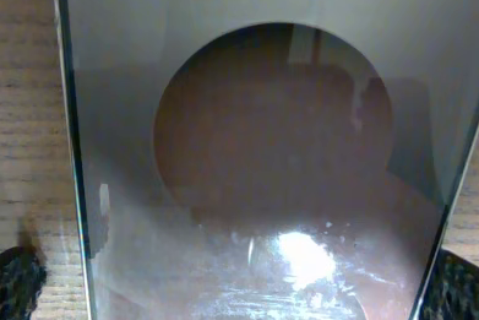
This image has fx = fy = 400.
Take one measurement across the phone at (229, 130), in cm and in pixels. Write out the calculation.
Physical span ≈ 8.4 cm
Edges: (69, 130), (475, 130)
Span in pixels = 475 − 69 = 406 px
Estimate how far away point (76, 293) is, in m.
0.10
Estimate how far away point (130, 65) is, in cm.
7.5
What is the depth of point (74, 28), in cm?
7.3
